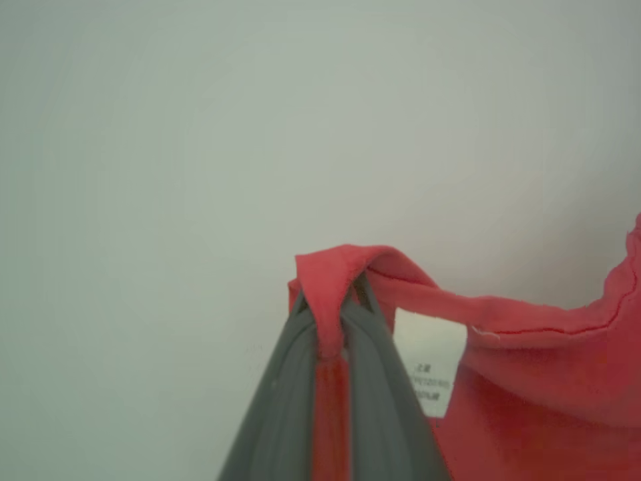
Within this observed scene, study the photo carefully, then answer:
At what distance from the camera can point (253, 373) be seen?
0.280 meters

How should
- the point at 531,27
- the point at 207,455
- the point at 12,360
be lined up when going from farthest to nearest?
the point at 531,27, the point at 207,455, the point at 12,360

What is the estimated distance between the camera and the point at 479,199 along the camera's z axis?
358 millimetres

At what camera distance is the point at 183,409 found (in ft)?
0.879

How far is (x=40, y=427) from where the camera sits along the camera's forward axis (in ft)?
0.783

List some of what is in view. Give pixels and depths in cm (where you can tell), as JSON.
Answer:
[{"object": "white care label", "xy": [429, 363]}, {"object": "pale wall", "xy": [103, 168], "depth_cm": 25.9}]

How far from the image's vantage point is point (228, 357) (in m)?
0.271

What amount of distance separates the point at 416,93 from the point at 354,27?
0.283 ft

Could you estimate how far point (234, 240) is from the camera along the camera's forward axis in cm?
26.5

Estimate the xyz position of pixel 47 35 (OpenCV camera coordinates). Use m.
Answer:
(-0.227, -0.171, 0.266)

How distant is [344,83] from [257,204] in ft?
0.474

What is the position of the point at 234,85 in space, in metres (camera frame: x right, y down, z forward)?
(-0.071, -0.128, 0.271)

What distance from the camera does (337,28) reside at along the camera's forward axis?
0.304 m

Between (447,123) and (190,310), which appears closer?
(190,310)

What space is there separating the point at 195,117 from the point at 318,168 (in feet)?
0.370

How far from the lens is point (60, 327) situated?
23.4cm

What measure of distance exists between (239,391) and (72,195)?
0.210m

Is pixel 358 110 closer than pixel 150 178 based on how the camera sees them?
No
